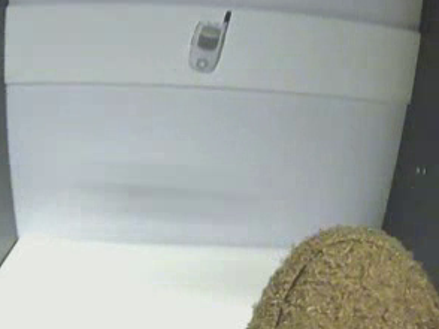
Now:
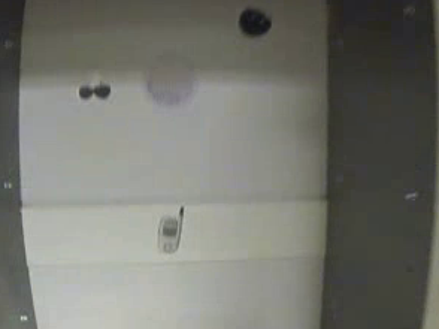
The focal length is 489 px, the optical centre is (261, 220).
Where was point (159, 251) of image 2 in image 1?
[188, 69]
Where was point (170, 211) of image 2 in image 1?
[212, 16]
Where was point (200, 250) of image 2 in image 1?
[246, 73]
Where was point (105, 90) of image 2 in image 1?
out of view
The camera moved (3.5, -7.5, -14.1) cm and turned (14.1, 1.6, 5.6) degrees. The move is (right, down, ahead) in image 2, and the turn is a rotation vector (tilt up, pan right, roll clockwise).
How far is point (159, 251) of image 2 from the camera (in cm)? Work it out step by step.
In image 1: (188, 69)
Lens distortion: too large to triangulate
Depth by eye ≈ 53.6 cm
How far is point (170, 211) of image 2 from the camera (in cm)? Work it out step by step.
In image 1: (212, 16)
Lens distortion: too large to triangulate
Depth by eye ≈ 52.7 cm
